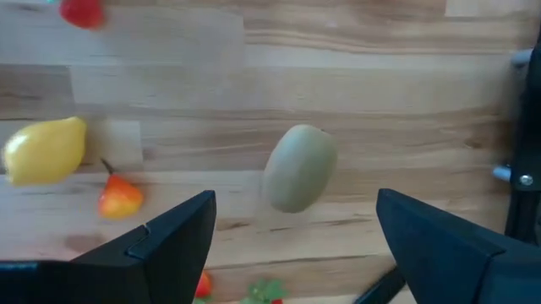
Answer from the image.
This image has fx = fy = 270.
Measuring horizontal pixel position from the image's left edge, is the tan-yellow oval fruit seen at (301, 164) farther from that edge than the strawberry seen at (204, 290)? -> yes
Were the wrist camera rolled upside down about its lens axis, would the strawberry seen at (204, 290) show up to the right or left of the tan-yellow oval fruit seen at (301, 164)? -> right
